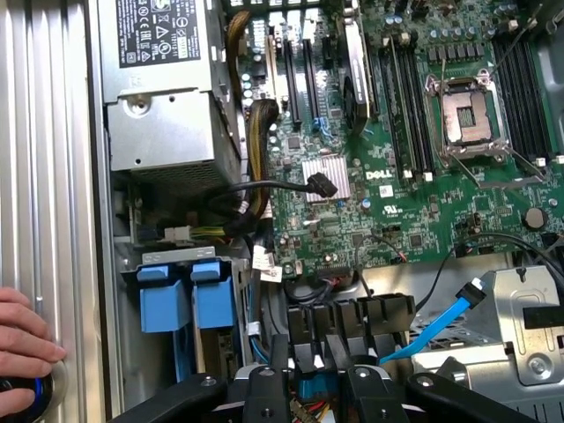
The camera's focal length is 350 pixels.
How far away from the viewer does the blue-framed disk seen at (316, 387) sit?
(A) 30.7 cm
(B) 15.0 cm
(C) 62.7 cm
(B) 15.0 cm
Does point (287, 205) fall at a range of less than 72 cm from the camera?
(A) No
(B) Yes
(B) Yes
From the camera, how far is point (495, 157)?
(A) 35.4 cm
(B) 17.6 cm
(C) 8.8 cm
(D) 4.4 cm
(A) 35.4 cm
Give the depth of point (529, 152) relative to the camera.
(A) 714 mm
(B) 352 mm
(B) 352 mm
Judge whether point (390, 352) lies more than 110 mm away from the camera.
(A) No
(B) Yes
(B) Yes
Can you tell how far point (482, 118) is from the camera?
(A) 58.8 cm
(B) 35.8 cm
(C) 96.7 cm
(B) 35.8 cm
